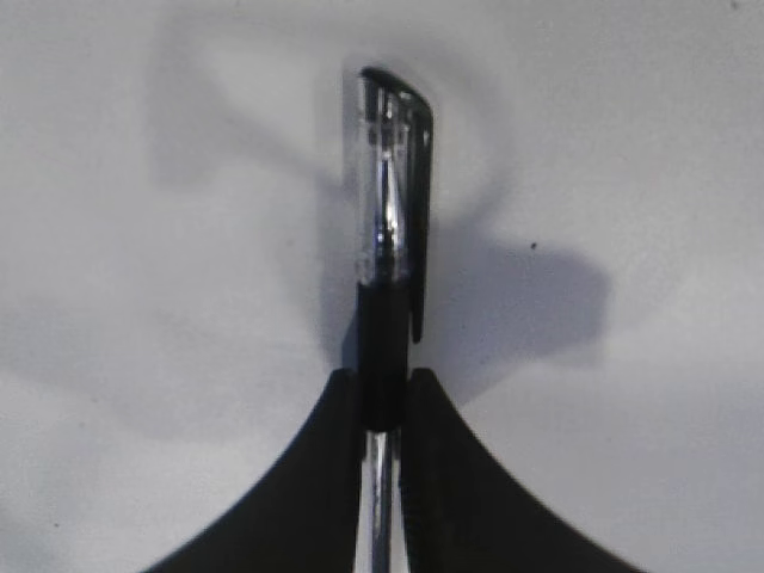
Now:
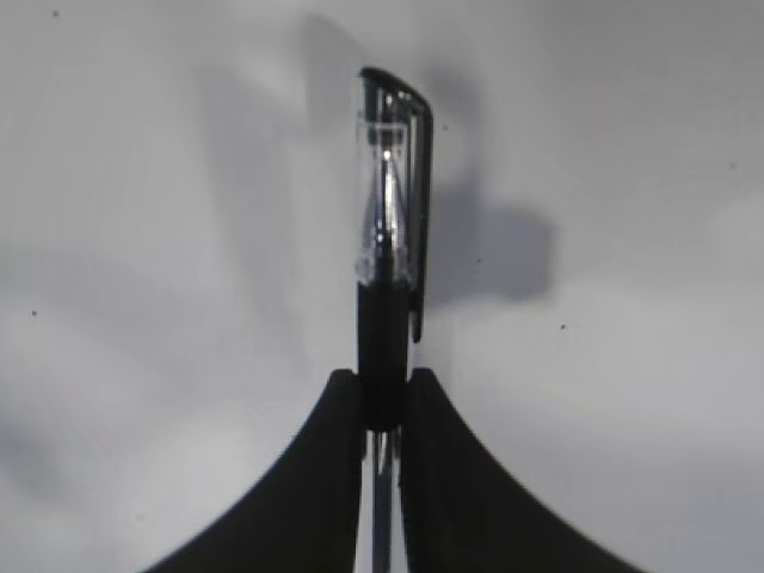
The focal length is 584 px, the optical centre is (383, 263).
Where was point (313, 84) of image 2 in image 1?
out of view
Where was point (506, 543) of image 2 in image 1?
on the gripper
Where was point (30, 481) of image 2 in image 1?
out of view
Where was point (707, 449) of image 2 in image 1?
[724, 376]
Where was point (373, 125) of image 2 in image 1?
moved
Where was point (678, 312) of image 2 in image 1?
[678, 212]
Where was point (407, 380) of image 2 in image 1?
on the gripper
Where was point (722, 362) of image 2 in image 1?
[737, 269]
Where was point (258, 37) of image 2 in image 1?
out of view
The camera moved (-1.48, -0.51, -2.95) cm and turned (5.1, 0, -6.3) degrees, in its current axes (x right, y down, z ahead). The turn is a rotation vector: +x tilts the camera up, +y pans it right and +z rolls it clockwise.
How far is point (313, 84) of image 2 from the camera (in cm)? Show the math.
Same point in image 1: out of view, so can't triangulate
Depth ≈ 13.3 cm
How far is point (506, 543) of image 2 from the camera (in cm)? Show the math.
Same point in image 1: it moves with the camera, so can't triangulate
Depth ≈ 6.3 cm
